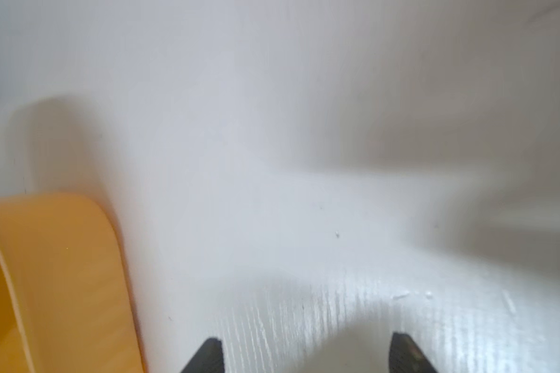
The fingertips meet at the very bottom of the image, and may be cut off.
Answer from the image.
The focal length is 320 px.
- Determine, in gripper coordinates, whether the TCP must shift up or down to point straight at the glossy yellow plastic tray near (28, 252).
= down
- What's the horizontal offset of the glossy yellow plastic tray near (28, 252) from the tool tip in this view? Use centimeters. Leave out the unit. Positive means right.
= -15.9
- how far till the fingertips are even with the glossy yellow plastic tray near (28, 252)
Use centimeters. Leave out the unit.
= 8.1
